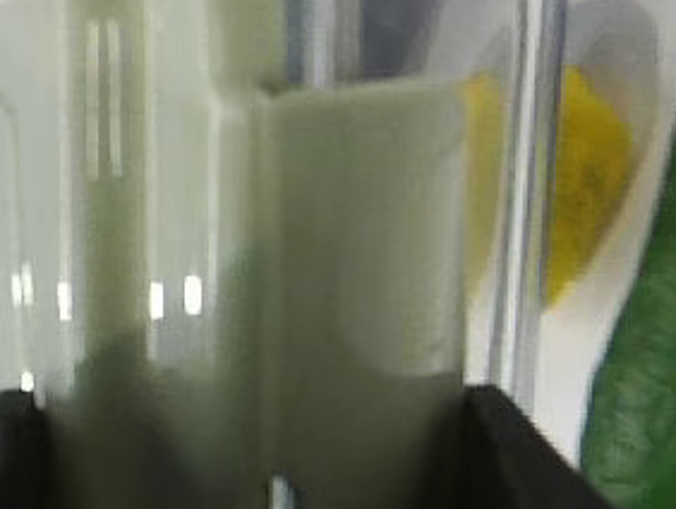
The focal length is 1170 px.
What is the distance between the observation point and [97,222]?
9.6 centimetres

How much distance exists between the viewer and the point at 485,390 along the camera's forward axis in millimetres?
115

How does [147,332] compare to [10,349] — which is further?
[10,349]

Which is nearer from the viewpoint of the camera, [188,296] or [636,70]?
[188,296]

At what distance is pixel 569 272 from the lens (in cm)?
31.7

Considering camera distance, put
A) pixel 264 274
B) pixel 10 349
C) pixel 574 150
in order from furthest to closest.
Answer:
pixel 574 150 > pixel 10 349 > pixel 264 274

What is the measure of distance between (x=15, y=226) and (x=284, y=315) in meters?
0.039

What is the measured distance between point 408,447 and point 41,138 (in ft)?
0.137

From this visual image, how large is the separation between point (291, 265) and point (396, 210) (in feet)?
0.033

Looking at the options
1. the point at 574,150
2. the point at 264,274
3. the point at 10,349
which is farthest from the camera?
the point at 574,150

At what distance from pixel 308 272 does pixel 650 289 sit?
183mm

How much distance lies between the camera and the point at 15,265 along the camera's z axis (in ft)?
0.390

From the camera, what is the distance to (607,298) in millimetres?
314

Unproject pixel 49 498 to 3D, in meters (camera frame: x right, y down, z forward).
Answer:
(-0.026, 0.022, 0.105)

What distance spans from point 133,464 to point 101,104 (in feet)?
0.100

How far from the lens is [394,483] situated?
0.101 m

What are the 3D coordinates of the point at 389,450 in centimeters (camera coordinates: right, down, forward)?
(0.4, 1.6, 10.0)

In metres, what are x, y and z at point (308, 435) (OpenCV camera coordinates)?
(-0.002, 0.015, 0.095)

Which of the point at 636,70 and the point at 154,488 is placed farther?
the point at 636,70

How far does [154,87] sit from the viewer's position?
91 millimetres

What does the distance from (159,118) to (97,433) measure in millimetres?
29

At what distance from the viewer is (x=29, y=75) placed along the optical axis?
0.105 metres

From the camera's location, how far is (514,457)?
0.329 feet
